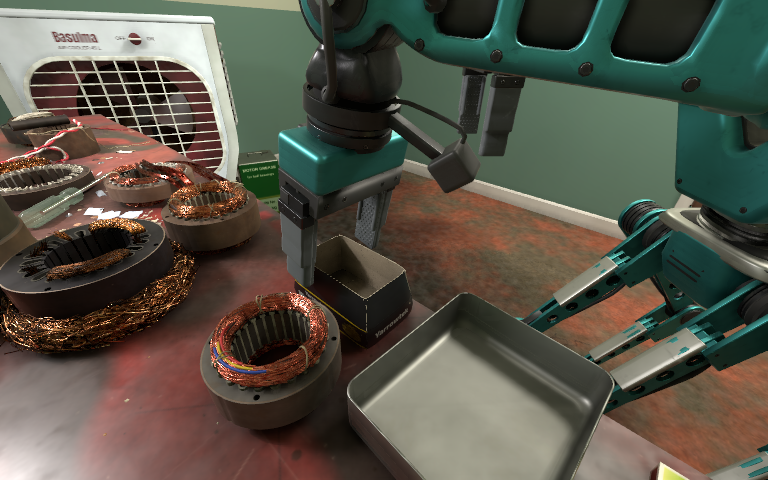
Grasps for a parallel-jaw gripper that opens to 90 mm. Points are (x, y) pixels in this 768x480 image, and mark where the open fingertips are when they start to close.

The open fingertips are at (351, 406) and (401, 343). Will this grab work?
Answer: No

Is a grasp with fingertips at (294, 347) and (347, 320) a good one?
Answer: Yes

